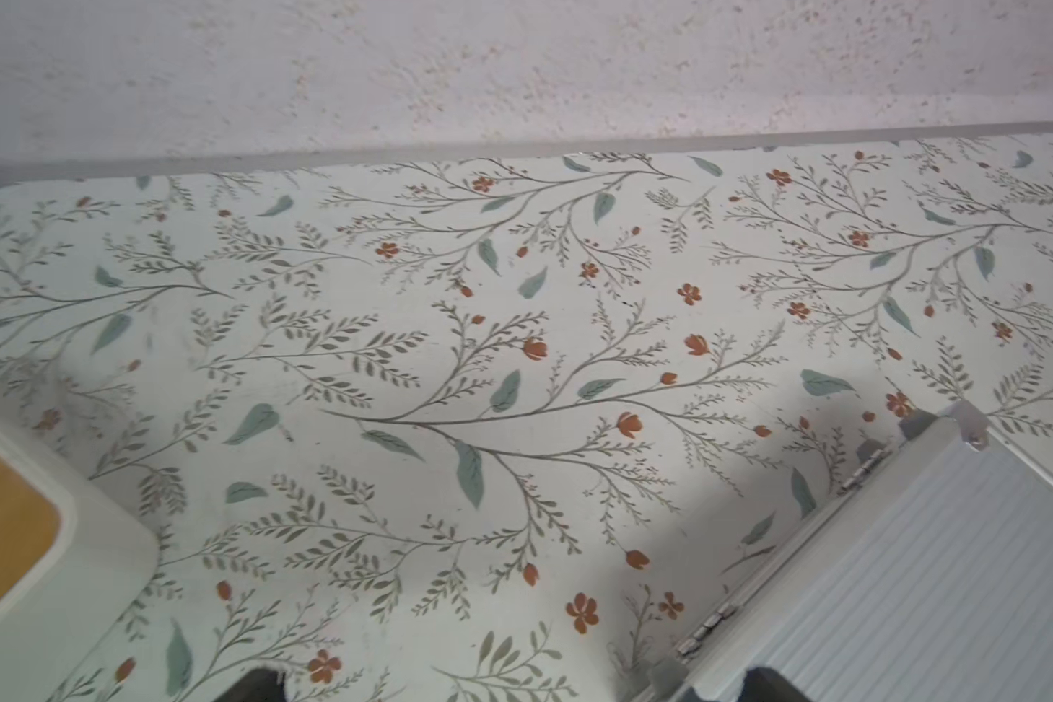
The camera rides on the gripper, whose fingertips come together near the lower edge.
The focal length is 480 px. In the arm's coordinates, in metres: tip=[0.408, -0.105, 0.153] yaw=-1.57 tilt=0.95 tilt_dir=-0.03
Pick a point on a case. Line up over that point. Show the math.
Case: at (983, 627)
Where the gripper would land: (513, 688)
Error right in the picture ~ 0.173 m
Error up in the picture ~ 0.018 m
Picture right, in the arm's axes = (cos(yaw), sin(yaw)) = (cos(-1.57), sin(-1.57)) = (0.001, -1.000)
Picture up, in the arm's axes = (-sin(yaw), cos(yaw)) = (1.000, 0.001)
Move = error right * picture right + error up * picture up = 0.173 * (0.001, -1.000) + 0.018 * (1.000, 0.001) = (0.018, -0.173) m
Target = tip + move = (0.408, -0.105) + (0.018, -0.173) = (0.426, -0.278) m
Length of the move = sqrt(0.018**2 + (-0.173)**2) = 0.174 m
Lined up already (within 0.02 m)? 0.174 >= 0.02, so no
